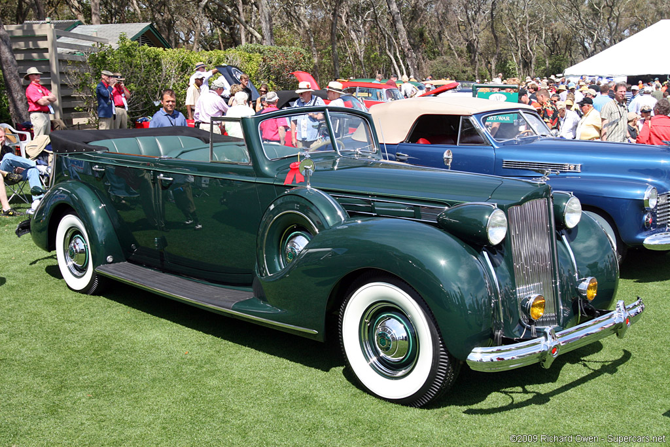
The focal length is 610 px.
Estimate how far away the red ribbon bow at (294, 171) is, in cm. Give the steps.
Edge pixels: (296, 161), (296, 183)
Real span ≈ 15.9 cm
Span in the image = 183 − 161 = 22 px
Depth = focal length × real span / span in the image = 610 × 15.9 / 22 = 440.9 cm
